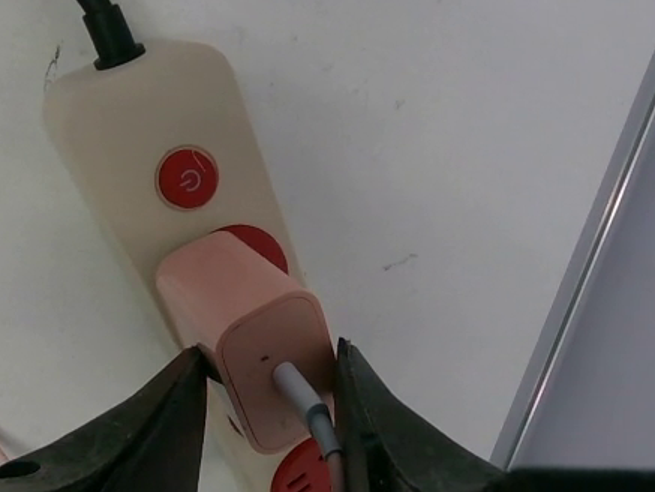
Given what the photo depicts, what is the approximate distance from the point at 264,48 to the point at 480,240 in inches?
5.24

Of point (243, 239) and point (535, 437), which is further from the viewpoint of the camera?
point (535, 437)

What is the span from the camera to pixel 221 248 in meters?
0.14

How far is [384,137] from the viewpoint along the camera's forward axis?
0.21 metres

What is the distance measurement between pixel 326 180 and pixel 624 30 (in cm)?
15.9

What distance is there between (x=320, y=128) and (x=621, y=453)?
0.30m

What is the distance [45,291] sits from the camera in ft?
0.52

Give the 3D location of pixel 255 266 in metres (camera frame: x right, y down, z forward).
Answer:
(-0.017, 0.005, 0.139)

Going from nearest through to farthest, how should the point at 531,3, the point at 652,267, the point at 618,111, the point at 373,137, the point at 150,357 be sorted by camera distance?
the point at 150,357 → the point at 373,137 → the point at 531,3 → the point at 618,111 → the point at 652,267

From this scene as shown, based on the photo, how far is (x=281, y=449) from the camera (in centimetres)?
13.9

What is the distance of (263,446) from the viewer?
136 mm

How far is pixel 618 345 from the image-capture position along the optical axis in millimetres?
376

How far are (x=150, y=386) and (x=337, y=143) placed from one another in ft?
0.38

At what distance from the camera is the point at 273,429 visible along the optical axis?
136 mm

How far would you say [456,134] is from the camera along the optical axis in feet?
0.75

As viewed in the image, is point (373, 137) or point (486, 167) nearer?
point (373, 137)

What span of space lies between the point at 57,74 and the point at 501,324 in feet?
0.75

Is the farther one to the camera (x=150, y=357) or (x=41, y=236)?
(x=150, y=357)

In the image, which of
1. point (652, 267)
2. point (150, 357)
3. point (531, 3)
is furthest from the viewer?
point (652, 267)

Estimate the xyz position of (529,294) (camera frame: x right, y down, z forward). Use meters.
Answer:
(0.100, 0.024, 0.297)

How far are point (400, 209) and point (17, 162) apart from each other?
134 mm

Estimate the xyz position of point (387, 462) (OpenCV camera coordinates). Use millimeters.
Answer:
(8, 28, 74)

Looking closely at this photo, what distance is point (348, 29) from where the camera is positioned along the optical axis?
0.615ft
